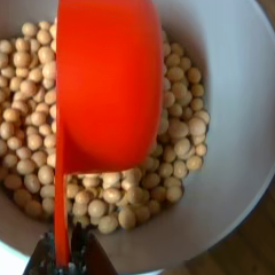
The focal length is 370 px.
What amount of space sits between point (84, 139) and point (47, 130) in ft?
0.18

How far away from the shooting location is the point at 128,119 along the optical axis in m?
0.10

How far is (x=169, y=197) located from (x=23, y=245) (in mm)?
65

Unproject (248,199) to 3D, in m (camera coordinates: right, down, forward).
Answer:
(0.033, 0.019, 0.123)

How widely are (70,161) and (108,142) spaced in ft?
0.04

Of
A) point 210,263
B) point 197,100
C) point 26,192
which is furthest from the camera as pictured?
point 210,263

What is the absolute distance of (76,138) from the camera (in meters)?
0.10

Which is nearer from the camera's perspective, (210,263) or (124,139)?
(124,139)

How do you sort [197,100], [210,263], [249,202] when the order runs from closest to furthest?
1. [249,202]
2. [197,100]
3. [210,263]

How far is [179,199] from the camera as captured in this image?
154 millimetres

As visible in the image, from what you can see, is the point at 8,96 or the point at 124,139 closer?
the point at 124,139

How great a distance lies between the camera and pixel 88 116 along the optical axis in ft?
0.32

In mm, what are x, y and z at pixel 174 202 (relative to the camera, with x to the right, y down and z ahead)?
(14, 26, 154)

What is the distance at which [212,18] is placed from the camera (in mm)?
148

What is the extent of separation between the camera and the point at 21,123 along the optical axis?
0.15 metres

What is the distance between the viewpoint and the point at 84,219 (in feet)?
0.48

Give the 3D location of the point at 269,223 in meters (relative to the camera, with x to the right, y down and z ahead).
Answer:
(0.066, 0.045, 0.210)

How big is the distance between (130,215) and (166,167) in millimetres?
25

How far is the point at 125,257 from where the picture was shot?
123 mm

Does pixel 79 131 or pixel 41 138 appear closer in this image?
pixel 79 131

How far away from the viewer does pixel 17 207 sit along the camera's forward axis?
139 millimetres

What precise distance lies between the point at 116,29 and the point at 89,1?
11 millimetres

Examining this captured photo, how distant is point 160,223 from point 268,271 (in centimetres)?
9.1
